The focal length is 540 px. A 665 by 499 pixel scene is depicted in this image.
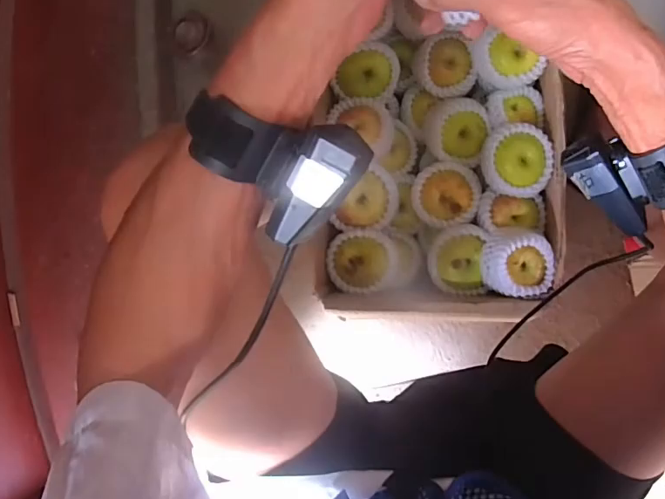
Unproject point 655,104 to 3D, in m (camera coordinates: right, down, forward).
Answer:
(0.162, -0.073, 0.228)

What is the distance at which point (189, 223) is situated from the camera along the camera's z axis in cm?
28.1

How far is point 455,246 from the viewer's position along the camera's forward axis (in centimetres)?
57.9

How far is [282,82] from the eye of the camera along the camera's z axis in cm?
26.0

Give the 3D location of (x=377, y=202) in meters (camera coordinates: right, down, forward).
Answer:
(0.050, -0.053, 0.596)

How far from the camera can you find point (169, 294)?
0.29 meters

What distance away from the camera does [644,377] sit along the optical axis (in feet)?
1.20

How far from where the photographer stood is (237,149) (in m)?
0.26

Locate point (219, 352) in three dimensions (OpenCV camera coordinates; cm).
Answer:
(-7.9, 7.1, 35.9)

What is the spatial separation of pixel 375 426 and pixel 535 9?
46.8 cm

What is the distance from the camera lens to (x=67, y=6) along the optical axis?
59.3cm

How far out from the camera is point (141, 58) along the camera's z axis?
793 millimetres

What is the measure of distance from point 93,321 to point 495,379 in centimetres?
44.6

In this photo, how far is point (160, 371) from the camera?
31.0 cm
